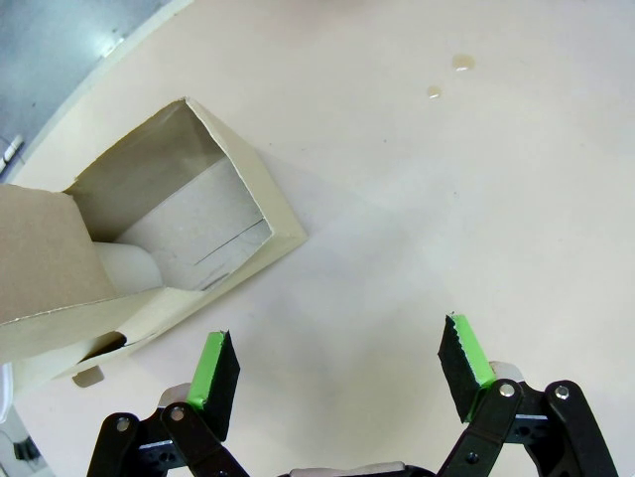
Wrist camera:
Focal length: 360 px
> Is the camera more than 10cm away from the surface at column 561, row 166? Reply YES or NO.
YES.
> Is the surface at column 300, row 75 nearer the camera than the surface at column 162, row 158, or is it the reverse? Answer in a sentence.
For the surface at column 300, row 75 versus the surface at column 162, row 158, closer to the camera is the surface at column 162, row 158.
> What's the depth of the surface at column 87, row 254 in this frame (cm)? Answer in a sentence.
The surface at column 87, row 254 has a depth from the camera of 15.9cm.
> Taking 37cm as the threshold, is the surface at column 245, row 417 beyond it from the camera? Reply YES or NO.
NO.
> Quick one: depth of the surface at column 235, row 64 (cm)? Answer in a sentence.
From where the picture was taken, the surface at column 235, row 64 is about 25.8cm away.
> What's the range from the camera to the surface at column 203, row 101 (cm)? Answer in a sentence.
The surface at column 203, row 101 is at a depth of 26.1cm.
